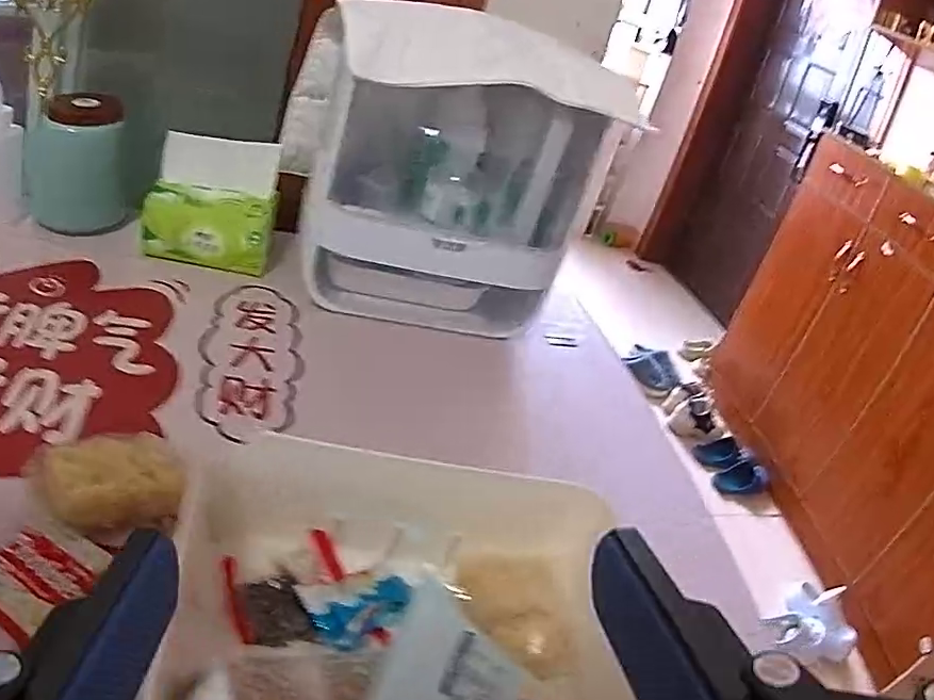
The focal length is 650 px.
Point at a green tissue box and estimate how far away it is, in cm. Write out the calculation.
Position in the image: (201, 225)
Edges: (201, 265), (211, 186)
Apparent size = √((211 - 201)² + (265 - 186)²) = 80 px
Actual size ≈ 8.0 cm
Depth = focal length · actual size / apparent size = 650 · 8.0 / 80 = 65.0 cm
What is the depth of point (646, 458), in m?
0.571
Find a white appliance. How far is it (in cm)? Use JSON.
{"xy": [449, 134], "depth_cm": 55.1}
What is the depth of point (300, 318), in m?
0.614
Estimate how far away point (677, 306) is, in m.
2.807
